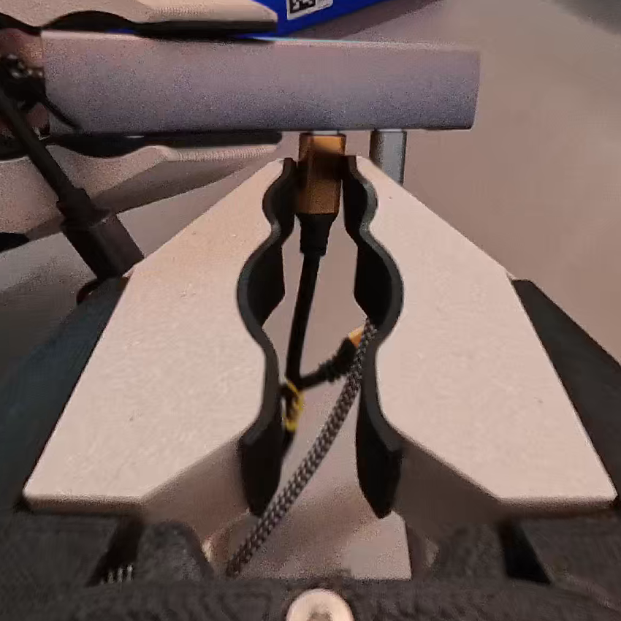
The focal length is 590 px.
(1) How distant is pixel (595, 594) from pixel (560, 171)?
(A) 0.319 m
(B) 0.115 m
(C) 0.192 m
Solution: (A) 0.319 m
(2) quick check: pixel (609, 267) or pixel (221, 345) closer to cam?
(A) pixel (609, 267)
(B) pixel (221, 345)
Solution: (B) pixel (221, 345)
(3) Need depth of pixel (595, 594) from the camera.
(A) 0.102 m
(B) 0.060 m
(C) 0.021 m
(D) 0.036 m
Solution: (B) 0.060 m
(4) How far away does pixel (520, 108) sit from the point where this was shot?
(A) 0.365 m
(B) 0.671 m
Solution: (A) 0.365 m
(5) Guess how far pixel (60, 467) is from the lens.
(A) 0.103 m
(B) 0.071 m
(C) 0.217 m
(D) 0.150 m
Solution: (B) 0.071 m
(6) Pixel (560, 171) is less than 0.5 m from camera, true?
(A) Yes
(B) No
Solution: (A) Yes
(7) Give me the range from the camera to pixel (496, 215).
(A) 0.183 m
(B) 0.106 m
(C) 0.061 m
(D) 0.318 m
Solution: (D) 0.318 m
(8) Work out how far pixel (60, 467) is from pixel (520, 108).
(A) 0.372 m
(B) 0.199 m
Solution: (A) 0.372 m
